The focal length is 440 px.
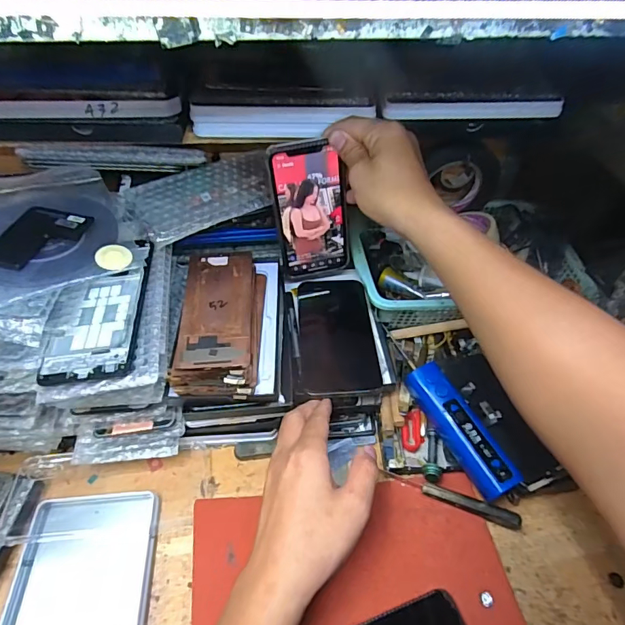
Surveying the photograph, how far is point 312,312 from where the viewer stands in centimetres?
59.7

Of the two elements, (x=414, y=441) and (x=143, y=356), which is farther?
(x=414, y=441)

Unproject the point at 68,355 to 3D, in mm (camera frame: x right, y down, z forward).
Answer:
(-194, 34, 352)

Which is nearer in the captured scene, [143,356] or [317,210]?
[143,356]

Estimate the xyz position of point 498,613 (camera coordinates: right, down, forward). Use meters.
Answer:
(0.147, 0.237, 0.349)

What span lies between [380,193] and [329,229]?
0.376 ft

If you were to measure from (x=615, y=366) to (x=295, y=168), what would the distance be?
1.026 ft

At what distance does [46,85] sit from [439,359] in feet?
1.554

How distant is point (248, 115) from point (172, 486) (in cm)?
35.9

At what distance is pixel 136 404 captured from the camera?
1.257 feet

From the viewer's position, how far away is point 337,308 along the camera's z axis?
58.1 centimetres

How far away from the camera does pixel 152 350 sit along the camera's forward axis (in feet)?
1.186

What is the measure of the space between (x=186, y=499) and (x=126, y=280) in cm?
20.6

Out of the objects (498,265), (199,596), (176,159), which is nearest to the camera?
(498,265)

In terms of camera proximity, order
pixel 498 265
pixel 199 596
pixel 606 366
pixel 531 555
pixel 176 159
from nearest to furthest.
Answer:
pixel 606 366 < pixel 498 265 < pixel 199 596 < pixel 531 555 < pixel 176 159

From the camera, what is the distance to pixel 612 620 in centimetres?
34.9

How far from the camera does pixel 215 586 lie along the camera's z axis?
0.350 meters

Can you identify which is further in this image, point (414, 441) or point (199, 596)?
point (414, 441)

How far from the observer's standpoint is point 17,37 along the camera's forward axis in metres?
0.190

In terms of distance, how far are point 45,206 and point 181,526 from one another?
320 millimetres

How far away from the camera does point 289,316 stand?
484 millimetres

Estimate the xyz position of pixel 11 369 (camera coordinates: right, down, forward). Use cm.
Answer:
(-23.1, 4.4, 34.1)

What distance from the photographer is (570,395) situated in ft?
0.890
